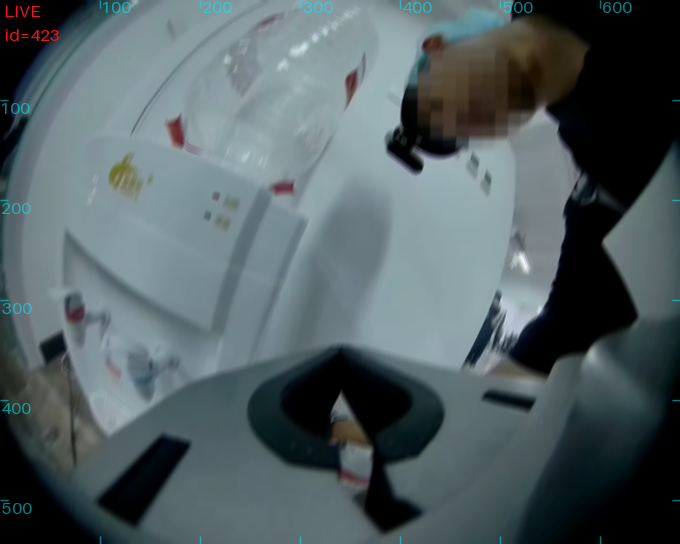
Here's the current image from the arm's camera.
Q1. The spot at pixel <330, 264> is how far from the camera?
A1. approximately 40.1 centimeters

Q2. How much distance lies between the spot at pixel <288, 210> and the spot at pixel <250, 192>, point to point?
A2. approximately 2.5 centimeters

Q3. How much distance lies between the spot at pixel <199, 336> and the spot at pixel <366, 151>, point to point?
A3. approximately 50.6 centimeters

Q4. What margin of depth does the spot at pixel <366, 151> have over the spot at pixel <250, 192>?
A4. approximately 30.0 centimeters

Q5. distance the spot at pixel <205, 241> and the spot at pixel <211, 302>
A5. approximately 3.9 centimeters

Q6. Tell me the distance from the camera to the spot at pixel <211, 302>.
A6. approximately 8.6 centimeters

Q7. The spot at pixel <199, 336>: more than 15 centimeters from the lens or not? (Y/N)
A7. N

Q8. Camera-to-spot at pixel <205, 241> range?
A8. approximately 8.0 centimeters

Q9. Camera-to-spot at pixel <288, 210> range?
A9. approximately 9.1 centimeters

